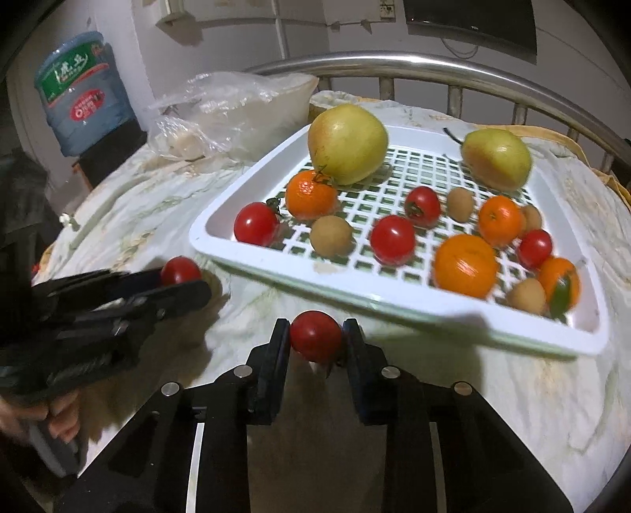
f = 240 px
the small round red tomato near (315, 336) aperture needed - 1in
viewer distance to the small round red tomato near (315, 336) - 4in
